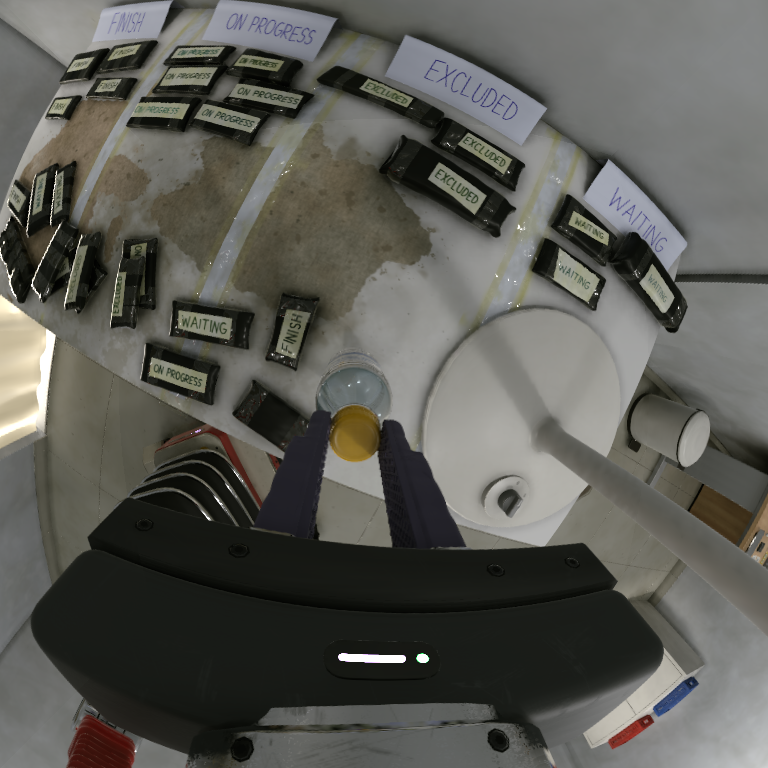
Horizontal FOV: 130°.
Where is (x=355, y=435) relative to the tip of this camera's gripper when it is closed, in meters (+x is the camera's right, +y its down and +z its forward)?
(0.001, -0.001, -0.012)

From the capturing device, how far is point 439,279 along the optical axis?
389 millimetres

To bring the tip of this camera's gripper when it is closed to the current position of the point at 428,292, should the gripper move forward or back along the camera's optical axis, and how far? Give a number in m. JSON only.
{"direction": "forward", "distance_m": 0.186}

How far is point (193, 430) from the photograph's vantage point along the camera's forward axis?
1.04m

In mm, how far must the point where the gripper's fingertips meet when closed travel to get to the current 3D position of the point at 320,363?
208

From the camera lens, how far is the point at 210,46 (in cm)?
26.3

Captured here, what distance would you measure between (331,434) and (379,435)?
0.03 metres

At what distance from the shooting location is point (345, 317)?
389 mm

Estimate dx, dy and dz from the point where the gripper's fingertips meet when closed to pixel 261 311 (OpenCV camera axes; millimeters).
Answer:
(-128, -117, 172)

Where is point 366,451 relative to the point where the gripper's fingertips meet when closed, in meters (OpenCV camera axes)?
(0.008, 0.009, -0.009)

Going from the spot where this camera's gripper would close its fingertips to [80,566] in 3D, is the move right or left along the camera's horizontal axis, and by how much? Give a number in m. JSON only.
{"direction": "left", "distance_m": 0.041}

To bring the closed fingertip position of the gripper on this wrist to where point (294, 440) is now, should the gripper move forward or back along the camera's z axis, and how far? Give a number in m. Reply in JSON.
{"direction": "back", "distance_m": 0.056}

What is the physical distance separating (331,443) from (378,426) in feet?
0.10

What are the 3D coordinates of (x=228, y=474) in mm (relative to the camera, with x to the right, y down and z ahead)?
(-463, 270, 908)

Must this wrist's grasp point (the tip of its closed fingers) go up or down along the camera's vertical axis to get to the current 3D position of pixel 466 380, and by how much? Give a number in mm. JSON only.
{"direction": "up", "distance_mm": 35}

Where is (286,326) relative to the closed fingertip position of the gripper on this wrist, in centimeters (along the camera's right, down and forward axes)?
(-9.3, -9.6, 16.4)

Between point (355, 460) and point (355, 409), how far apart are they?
0.03m

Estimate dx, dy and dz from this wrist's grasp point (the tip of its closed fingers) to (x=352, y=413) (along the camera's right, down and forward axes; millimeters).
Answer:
(0, -13, -13)

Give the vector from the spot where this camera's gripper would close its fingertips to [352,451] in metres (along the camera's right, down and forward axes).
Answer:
(-0.001, 0.009, -0.010)

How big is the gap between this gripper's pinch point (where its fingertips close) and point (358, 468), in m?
0.24
